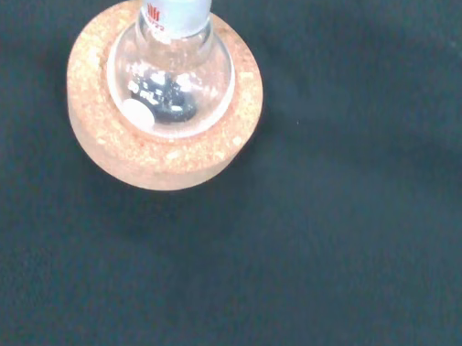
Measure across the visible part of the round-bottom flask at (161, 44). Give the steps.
Real span ≈ 4.4 cm
Edge pixels: (121, 34), (232, 64)
Span in the image = √((232 − 121)² + (64 − 34)²) = 115 px
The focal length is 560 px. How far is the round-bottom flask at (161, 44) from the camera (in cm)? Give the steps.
Distance = focal length × real span / span in the image = 560 × 4.4 / 115 = 21.4 cm
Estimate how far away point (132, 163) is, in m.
0.21
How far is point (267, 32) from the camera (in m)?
0.29
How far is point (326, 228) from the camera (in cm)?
26.5
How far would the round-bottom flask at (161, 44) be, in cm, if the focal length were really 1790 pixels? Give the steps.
Distance = focal length × real span / span in the image = 1790 × 4.4 / 115 = 68.5 cm
